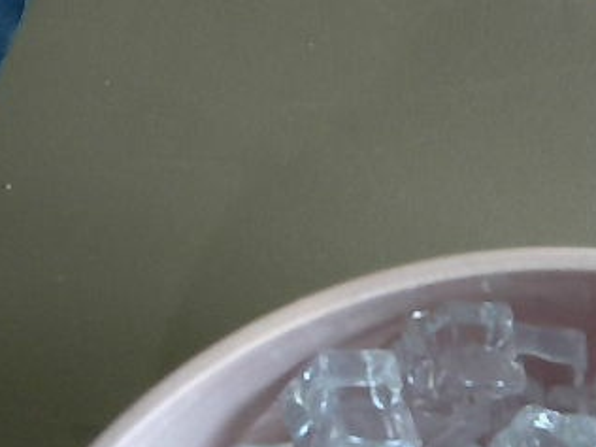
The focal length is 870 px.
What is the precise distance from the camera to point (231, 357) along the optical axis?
139 millimetres

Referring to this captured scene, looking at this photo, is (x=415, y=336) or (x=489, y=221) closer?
(x=415, y=336)

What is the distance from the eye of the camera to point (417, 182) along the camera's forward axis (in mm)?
233

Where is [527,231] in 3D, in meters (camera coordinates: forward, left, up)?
(0.228, -0.061, -0.002)

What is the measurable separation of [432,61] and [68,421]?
0.140 m

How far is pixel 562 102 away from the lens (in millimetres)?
226

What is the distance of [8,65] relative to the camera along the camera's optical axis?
0.252m

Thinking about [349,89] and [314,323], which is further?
[349,89]

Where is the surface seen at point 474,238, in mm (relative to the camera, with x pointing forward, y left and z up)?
(231, -47, -4)

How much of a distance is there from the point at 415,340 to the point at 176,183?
93mm

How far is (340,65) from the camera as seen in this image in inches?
9.29

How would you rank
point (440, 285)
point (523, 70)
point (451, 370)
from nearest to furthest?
point (440, 285), point (451, 370), point (523, 70)

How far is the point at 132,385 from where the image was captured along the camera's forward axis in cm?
24.7

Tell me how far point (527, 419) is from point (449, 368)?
0.062 ft

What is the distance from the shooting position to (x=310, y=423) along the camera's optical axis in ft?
0.599

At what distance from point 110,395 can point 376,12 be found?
0.418 ft

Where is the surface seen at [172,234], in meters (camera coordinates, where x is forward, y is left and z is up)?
(0.245, 0.034, -0.003)

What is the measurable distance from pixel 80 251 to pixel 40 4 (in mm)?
69

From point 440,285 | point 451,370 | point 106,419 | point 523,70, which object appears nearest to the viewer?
point 440,285

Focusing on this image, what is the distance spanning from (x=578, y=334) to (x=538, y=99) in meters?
0.076

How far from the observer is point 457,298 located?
17.5cm

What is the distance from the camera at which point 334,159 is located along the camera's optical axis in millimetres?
237

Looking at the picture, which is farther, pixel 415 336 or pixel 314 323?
pixel 415 336
